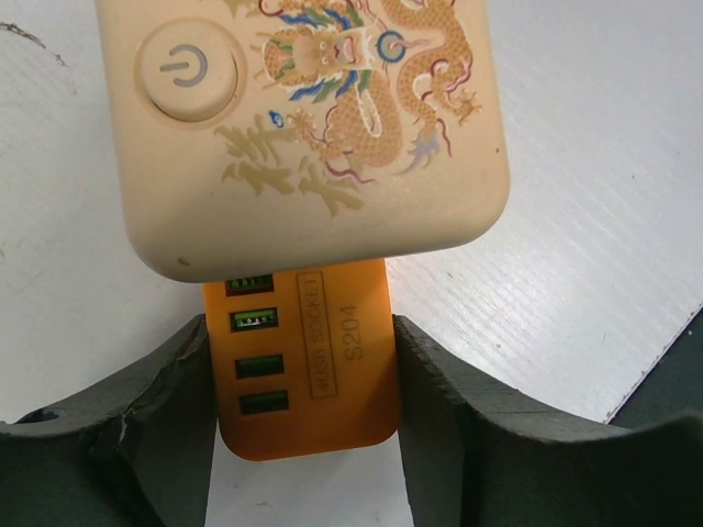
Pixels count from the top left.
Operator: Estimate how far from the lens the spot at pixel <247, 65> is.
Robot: approx. 77mm
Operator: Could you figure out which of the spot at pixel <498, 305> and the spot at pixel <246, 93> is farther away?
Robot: the spot at pixel <498, 305>
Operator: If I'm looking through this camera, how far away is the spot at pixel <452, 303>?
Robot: approx. 153mm
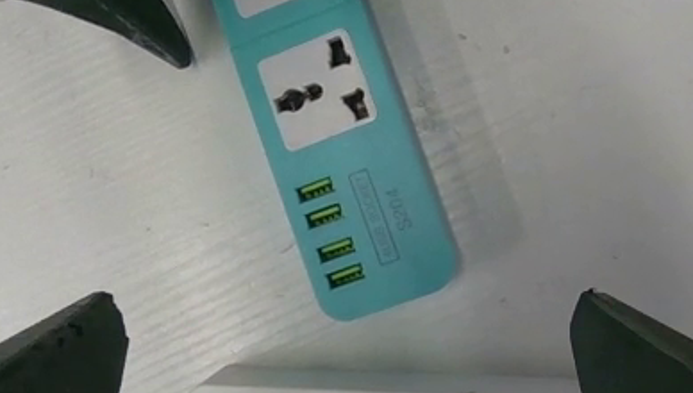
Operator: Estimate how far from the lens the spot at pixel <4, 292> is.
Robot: approx. 314mm
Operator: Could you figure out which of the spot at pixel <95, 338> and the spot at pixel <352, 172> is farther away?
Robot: the spot at pixel <352, 172>
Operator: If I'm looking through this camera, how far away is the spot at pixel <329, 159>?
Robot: approx. 262mm
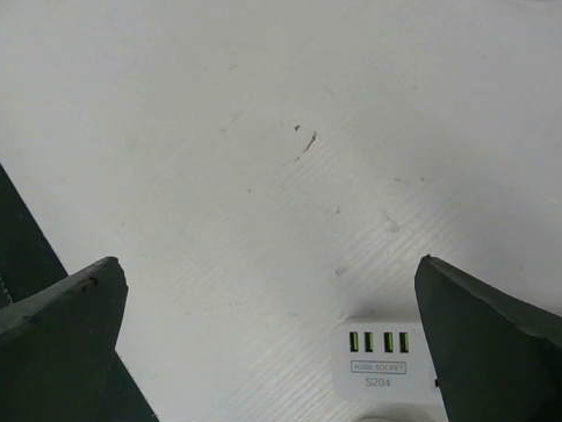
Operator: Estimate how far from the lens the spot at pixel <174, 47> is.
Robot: approx. 426mm
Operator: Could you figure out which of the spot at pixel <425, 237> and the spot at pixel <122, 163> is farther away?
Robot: the spot at pixel <122, 163>
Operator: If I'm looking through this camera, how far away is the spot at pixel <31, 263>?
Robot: approx. 449mm
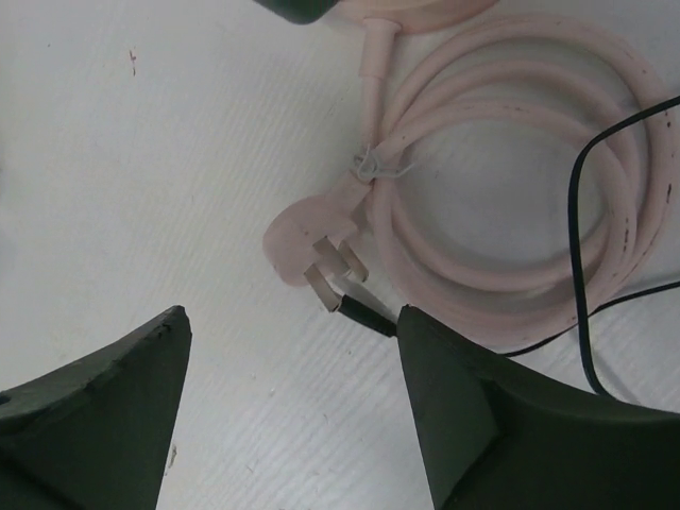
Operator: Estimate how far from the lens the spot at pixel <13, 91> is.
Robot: approx. 240mm
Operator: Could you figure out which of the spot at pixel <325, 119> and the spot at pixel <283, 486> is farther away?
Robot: the spot at pixel <283, 486>
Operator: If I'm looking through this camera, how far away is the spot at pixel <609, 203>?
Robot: approx. 152mm
